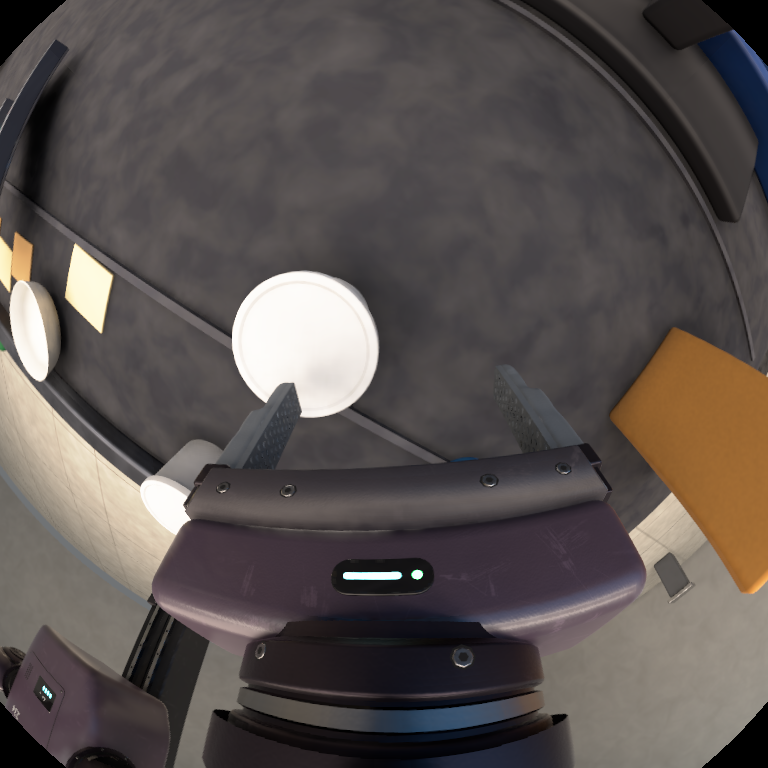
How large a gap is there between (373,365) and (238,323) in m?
0.088

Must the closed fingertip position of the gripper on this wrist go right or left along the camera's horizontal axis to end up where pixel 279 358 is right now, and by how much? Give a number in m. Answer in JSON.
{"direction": "left", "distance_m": 0.071}

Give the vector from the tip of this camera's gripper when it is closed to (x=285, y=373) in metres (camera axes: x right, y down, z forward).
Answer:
(-0.068, -0.010, 0.020)

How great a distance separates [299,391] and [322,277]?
0.244 feet

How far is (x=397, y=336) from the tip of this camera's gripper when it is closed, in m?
0.099

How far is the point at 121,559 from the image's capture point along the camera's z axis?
92.02 inches

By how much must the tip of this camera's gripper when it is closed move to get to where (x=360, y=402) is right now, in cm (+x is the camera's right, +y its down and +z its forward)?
(-2.8, 1.4, 11.7)

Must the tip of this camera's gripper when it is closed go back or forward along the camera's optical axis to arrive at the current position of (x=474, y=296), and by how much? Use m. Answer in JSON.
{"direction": "forward", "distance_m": 0.071}

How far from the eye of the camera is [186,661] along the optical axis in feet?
1.032

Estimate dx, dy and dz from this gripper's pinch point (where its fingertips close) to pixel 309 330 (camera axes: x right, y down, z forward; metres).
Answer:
(-0.050, -0.035, 0.007)

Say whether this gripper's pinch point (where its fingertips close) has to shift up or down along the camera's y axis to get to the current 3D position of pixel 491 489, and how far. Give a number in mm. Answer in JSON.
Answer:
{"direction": "down", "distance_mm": 22}

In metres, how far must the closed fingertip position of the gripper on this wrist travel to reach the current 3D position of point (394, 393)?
0.112

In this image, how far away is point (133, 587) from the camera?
2856 millimetres

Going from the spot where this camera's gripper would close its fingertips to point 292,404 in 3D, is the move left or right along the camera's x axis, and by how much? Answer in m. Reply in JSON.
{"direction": "left", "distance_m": 0.056}

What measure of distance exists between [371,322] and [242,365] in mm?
89

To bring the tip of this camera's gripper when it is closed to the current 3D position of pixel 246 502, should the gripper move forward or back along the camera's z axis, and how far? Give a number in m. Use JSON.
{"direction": "back", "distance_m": 0.096}

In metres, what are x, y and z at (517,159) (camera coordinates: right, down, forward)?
(0.110, -0.184, 0.181)

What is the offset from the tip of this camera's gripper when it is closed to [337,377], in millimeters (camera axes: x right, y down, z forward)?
(-35, -7, 20)

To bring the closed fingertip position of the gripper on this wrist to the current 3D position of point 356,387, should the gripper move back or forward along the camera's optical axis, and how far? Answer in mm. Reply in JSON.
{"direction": "forward", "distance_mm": 22}

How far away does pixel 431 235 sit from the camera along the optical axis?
0.215 m
